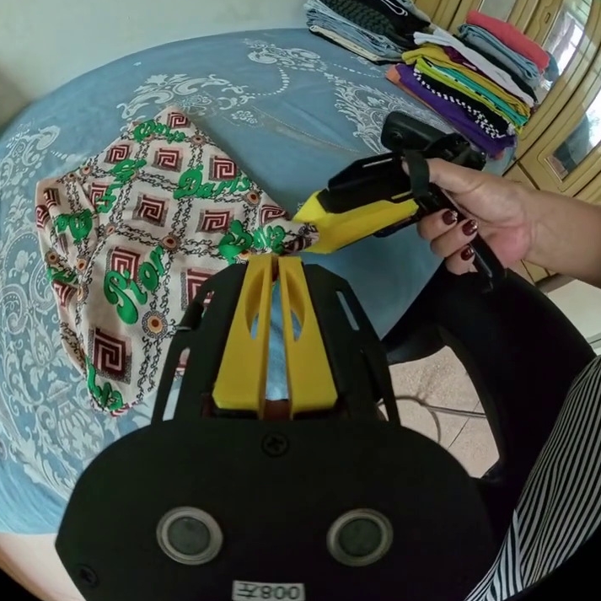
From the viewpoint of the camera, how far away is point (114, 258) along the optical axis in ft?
0.68

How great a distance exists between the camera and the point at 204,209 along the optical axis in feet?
0.89

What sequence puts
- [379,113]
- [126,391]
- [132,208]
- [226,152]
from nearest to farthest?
[126,391] → [132,208] → [226,152] → [379,113]

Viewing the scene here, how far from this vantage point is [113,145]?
25.3 centimetres

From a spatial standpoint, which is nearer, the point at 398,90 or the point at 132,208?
the point at 132,208

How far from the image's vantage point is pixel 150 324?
211mm

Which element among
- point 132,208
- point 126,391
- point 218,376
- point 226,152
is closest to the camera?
point 218,376

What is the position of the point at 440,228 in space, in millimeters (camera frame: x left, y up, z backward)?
(-110, 52, -162)

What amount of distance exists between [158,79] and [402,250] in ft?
2.27

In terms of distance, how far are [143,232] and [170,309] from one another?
0.11m

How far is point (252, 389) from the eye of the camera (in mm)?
67

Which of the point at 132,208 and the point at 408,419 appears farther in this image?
the point at 408,419

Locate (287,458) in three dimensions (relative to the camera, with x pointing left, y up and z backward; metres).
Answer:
(0.002, -0.037, -0.050)

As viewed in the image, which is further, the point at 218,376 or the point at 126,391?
the point at 126,391

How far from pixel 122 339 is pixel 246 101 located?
1.639 ft

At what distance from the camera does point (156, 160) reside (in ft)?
0.88

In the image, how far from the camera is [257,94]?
390 millimetres

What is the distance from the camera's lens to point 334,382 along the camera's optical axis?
7.3cm

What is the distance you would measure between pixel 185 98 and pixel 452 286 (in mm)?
655

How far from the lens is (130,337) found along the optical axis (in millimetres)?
201

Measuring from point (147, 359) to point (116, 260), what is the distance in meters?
0.11

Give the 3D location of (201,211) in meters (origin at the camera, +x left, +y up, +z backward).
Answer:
(0.126, 0.112, -0.269)

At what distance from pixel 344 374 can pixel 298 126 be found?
466 millimetres
